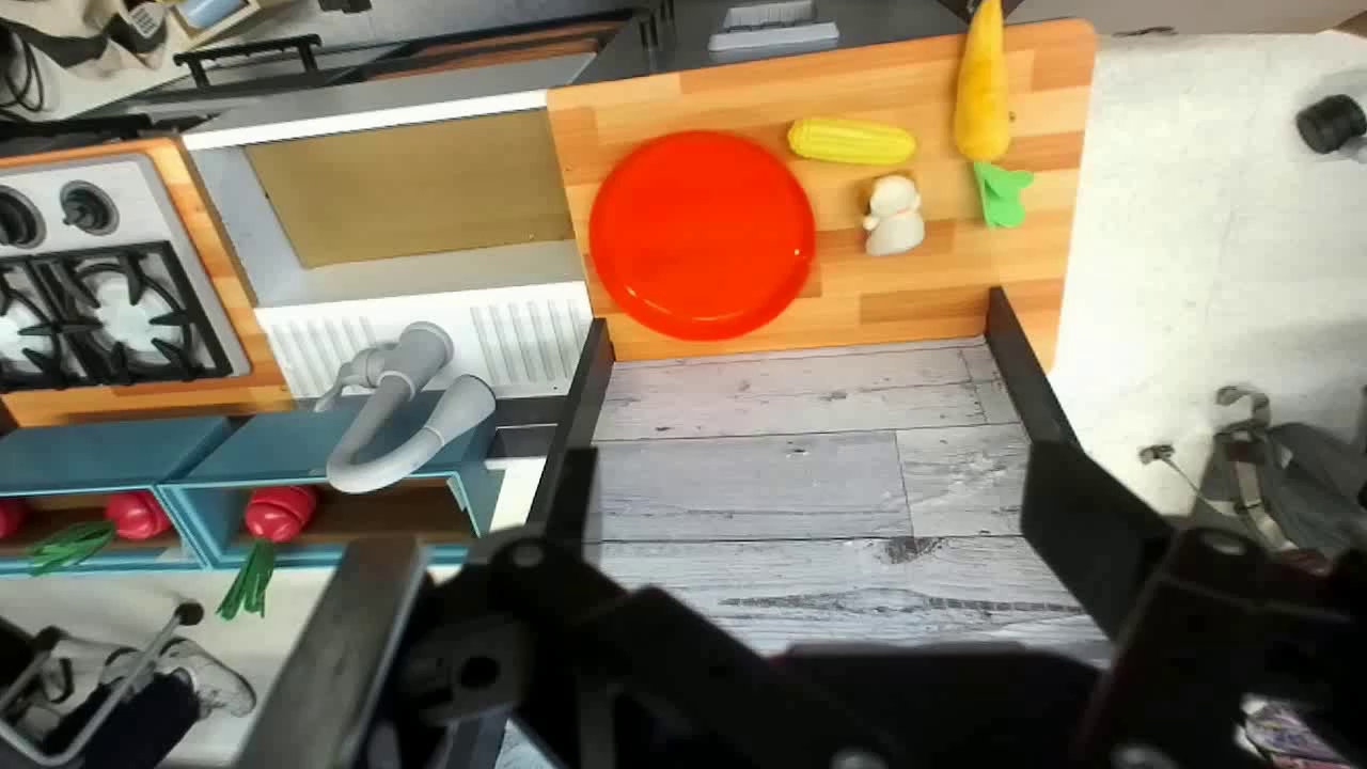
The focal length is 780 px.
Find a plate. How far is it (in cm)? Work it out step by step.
Pixel: (702, 234)
Opposite edges: (588, 236), (815, 236)
Span in pixels = 815 - 588 = 227 px
Physical span ≈ 18.4 cm
Distance = focal length × physical span / span in pixels = 780 × 18.4 / 227 = 63.2 cm
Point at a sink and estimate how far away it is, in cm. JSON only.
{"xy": [427, 270], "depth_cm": 74.7}
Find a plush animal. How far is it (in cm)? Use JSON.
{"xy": [896, 218], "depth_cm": 59.6}
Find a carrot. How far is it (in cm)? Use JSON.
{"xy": [979, 95], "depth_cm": 53.8}
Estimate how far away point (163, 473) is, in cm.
73.0
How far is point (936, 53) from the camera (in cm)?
55.4
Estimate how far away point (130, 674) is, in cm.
164.8
